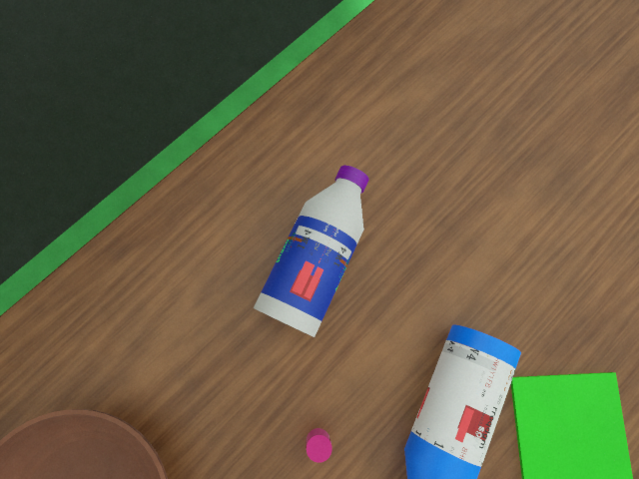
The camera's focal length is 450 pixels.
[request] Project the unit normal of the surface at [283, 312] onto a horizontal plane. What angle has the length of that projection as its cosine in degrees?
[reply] Around 85 deg
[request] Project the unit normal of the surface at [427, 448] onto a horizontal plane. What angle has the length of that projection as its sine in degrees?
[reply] Around 44 deg
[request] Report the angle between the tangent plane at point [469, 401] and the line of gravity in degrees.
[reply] Around 79 deg
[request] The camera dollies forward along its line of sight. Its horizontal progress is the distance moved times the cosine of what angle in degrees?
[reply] Around 79 deg
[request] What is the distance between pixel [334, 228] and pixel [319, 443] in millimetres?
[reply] Around 186 millimeters
